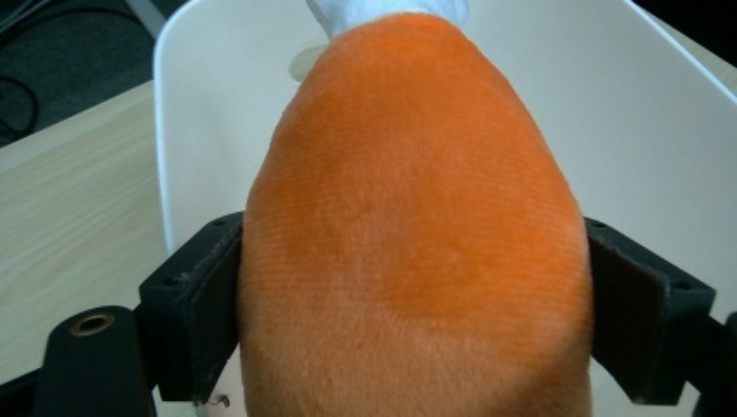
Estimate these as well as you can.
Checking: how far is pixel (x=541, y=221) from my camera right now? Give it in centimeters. 6.6 centimetres
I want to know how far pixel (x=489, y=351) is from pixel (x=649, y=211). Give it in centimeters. 16.9 centimetres
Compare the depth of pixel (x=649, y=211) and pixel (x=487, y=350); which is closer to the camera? pixel (x=487, y=350)
